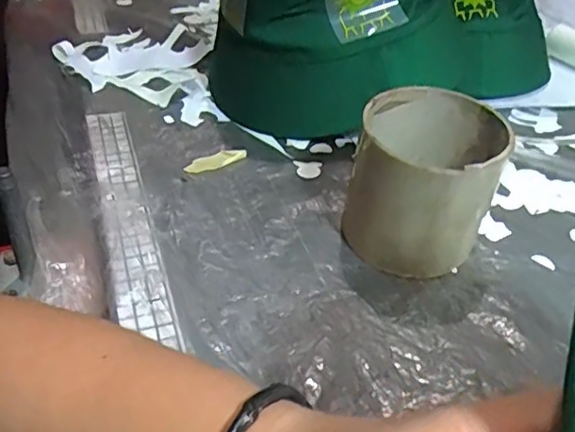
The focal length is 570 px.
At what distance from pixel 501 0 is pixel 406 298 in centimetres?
34.1

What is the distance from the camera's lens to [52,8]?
2.335 feet

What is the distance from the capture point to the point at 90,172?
0.420 m

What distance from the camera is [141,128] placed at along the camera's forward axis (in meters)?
0.476

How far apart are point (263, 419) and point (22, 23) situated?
670mm

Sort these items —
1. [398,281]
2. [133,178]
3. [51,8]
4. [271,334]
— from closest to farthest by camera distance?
[271,334] → [398,281] → [133,178] → [51,8]

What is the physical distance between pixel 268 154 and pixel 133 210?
0.435 ft

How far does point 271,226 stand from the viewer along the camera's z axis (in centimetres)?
39.1

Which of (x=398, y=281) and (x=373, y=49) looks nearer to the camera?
(x=398, y=281)

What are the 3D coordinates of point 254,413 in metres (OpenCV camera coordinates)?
(-0.011, 0.065, 0.189)

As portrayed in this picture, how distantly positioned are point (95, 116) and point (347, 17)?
224 mm

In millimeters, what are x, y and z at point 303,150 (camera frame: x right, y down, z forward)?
(13, -54, 471)

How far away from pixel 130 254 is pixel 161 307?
0.049m

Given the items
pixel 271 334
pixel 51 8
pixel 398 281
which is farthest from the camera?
pixel 51 8

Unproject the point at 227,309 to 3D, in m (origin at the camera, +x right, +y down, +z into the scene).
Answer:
(-0.035, 0.054, 0.333)

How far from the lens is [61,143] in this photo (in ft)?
1.478

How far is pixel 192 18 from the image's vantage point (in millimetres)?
667

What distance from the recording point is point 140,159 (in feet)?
1.444

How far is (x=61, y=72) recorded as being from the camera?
55.6cm

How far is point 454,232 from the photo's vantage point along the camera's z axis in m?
0.334

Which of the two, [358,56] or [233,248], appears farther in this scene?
[358,56]

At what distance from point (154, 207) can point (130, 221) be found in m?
0.020

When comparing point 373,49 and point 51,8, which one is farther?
point 51,8
